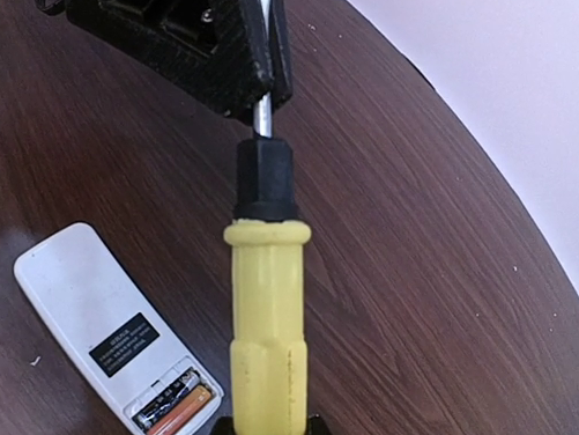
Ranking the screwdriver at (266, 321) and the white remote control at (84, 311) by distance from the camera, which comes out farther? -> white remote control
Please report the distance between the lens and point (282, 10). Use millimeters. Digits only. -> 98
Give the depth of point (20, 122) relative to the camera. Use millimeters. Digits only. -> 225
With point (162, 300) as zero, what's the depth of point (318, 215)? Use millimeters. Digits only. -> 95
